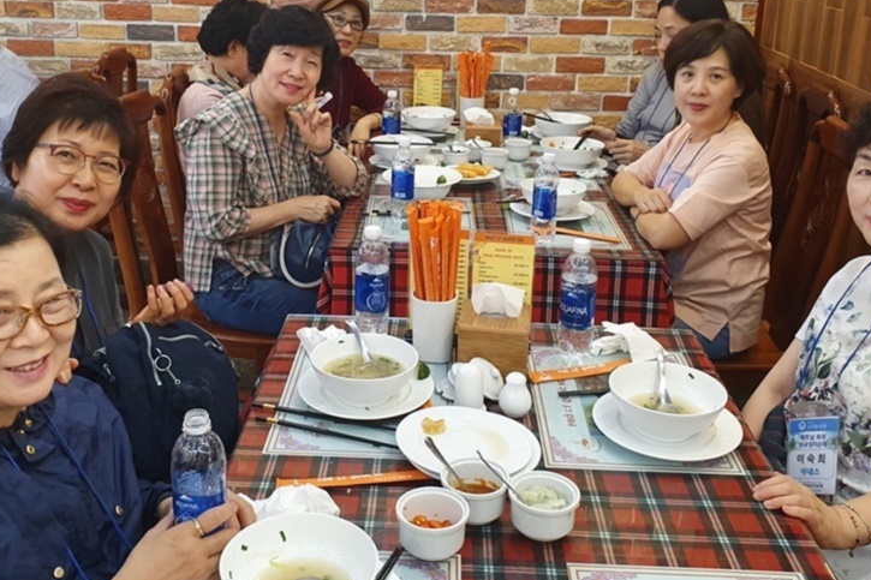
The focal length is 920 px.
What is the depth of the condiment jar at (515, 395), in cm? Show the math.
Edges: (515, 371), (515, 419)
Real size ≈ 7.8 cm
Apparent size = 419 - 371 = 48 px
Depth = focal length · real size / apparent size = 920 · 7.8 / 48 = 149.5 cm
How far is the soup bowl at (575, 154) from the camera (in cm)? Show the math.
Edges: (539, 146), (603, 146)
Real size ≈ 20.6 cm
Apparent size = 603 - 539 = 64 px
Depth = focal length · real size / apparent size = 920 · 20.6 / 64 = 296.1 cm
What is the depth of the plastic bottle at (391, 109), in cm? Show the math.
Edges: (392, 89), (391, 135)
Real size ≈ 15.6 cm
Apparent size = √((392 - 391)² + (135 - 89)²) = 46 px
Depth = focal length · real size / apparent size = 920 · 15.6 / 46 = 312.0 cm
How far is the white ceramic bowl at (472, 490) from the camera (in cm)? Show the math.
Edges: (457, 460), (496, 520)
Real size ≈ 9.6 cm
Apparent size = √((496 - 457)² + (520 - 460)²) = 72 px
Depth = focal length · real size / apparent size = 920 · 9.6 / 72 = 122.7 cm
